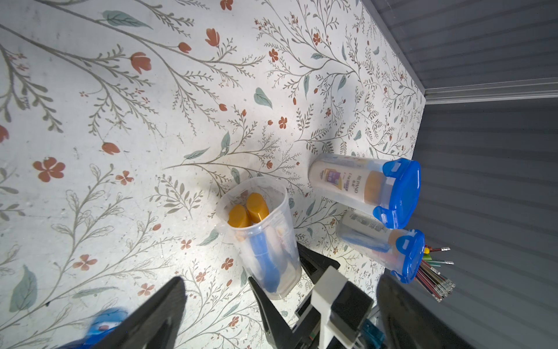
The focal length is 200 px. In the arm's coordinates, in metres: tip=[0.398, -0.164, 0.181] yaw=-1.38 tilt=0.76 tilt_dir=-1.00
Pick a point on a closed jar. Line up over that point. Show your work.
Closed jar: pixel (361, 184)
Where the gripper would land: (181, 200)
Offset right in the picture ≈ 0.199 m
Offset up in the picture ≈ 0.001 m
Picture right, in the arm's axes = (cos(yaw), sin(yaw)) = (cos(-1.38), sin(-1.38)) = (0.190, -0.982)
Picture up, in the arm's axes = (-sin(yaw), cos(yaw)) = (0.982, 0.190)
Move = offset right · picture right + offset up · picture up = 0.199 · (0.190, -0.982) + 0.001 · (0.982, 0.190) = (0.039, -0.195) m
Target = tip + move = (0.398, -0.164) + (0.039, -0.195) = (0.437, -0.359) m
Distance to move = √(0.039² + (-0.195)²) = 0.199 m
Lined up to begin with (within 0.02 m)? 0.199 ≥ 0.02, so no
